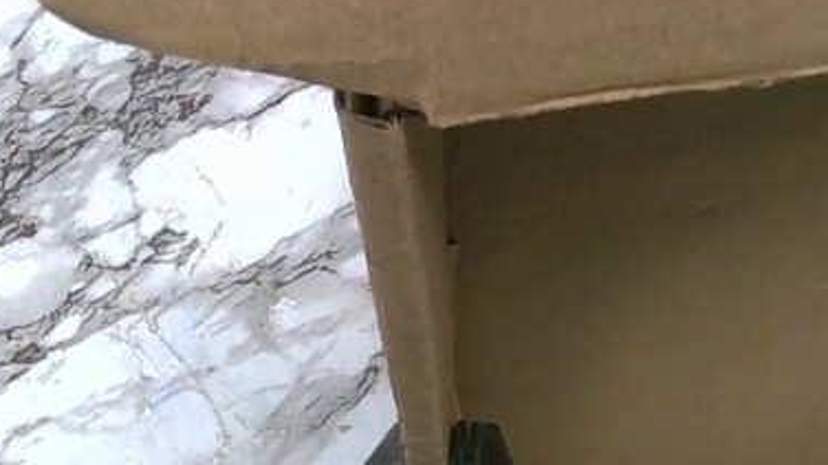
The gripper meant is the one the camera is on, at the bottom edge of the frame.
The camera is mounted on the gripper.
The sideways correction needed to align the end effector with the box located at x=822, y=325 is 0.07 metres to the right.
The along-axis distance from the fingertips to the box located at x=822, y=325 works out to 0.02 metres.
